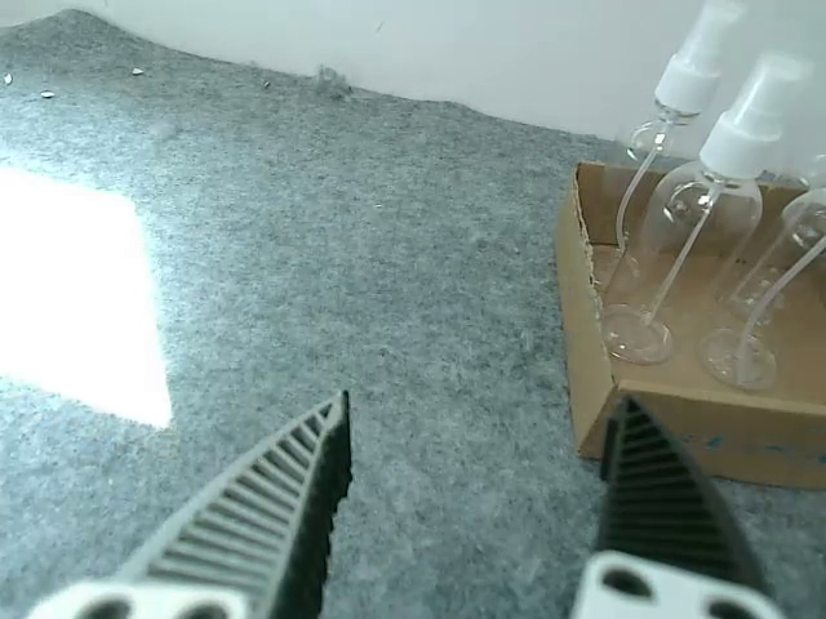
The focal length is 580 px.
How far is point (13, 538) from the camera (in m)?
0.211
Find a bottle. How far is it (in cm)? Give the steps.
Position in the image: (704, 209)
Edges: (618, 356), (792, 58)
Apparent size = sqrt((792 - 618)^2 + (356 - 58)^2) = 345 px
True size: about 14.6 cm
Depth = focal length * true size / apparent size = 580 * 14.6 / 345 = 24.5 cm
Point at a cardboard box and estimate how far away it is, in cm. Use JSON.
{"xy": [764, 437], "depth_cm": 22.1}
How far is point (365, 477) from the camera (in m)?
0.238
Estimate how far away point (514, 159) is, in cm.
41.9
